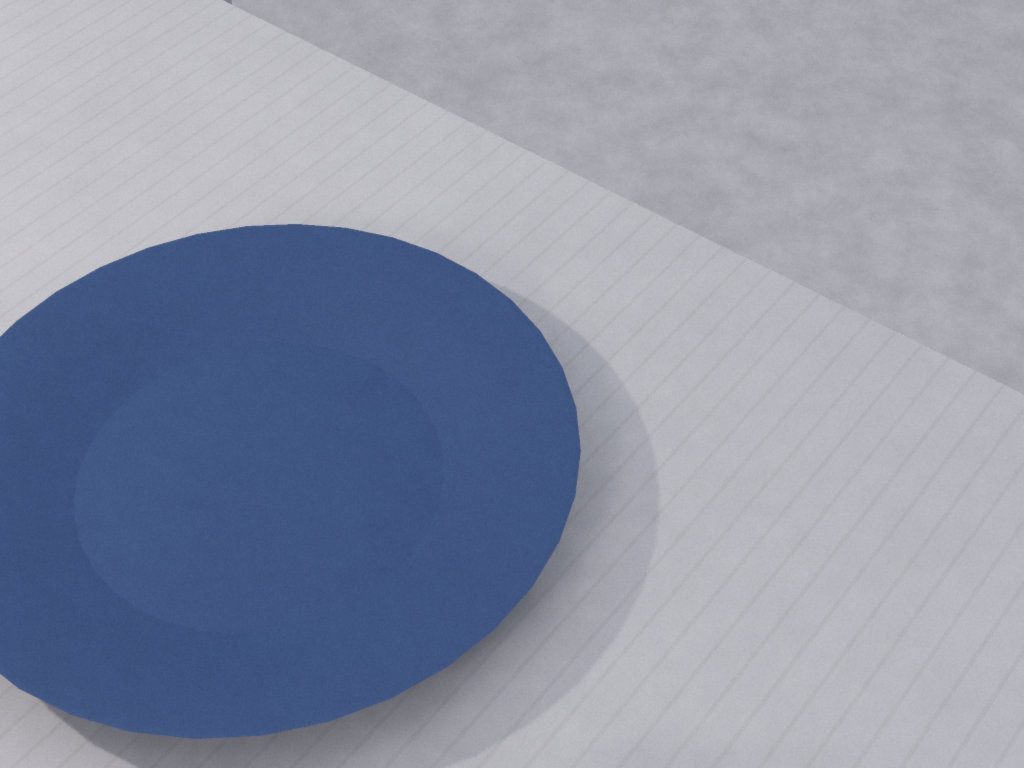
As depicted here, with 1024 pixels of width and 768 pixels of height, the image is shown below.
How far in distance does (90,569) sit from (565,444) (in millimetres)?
187

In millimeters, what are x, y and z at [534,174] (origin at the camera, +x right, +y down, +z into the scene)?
(11, -102, 720)

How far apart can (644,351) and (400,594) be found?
0.163m

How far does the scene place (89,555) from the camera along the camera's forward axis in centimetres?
56.7

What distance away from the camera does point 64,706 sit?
1.643ft

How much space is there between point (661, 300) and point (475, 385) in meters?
0.102

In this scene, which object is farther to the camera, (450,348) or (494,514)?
(450,348)

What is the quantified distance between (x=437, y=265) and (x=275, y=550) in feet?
0.492

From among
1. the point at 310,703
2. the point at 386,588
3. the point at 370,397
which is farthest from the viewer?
the point at 370,397

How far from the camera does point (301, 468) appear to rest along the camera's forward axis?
59.5cm

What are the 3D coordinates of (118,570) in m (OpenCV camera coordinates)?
(-0.149, 0.071, 0.562)

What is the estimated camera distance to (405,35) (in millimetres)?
2388

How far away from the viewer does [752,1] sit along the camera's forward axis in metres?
2.441

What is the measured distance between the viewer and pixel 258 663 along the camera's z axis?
0.529 metres

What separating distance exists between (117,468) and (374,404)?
0.106m

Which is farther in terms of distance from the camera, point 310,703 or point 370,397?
point 370,397

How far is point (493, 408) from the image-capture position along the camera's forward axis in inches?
23.78

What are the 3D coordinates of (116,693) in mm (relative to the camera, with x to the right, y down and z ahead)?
(-136, 106, 510)

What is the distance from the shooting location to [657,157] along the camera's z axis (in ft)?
7.143

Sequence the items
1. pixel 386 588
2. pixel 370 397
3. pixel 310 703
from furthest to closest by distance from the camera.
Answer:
pixel 370 397 > pixel 386 588 > pixel 310 703

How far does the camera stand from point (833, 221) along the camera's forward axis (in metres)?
2.080

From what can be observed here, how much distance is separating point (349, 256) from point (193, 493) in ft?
0.432

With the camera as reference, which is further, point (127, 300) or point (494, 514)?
point (127, 300)
